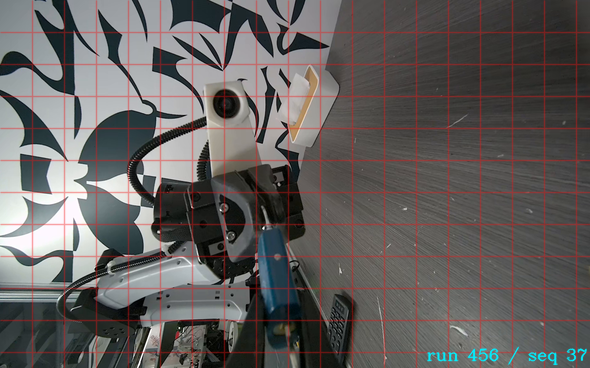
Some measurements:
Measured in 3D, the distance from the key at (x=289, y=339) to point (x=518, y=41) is 32.0cm.
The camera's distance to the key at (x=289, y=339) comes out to 6.7cm.
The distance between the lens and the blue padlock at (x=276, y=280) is 8.1cm.
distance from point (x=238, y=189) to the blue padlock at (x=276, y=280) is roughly 6.2cm
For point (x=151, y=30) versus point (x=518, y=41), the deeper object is point (x=151, y=30).
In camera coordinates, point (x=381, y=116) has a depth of 36.1cm.
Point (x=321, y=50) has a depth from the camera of 66.1cm.
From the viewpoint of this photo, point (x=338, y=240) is 42.3cm away.
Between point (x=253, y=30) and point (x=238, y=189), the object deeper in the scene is point (x=253, y=30).
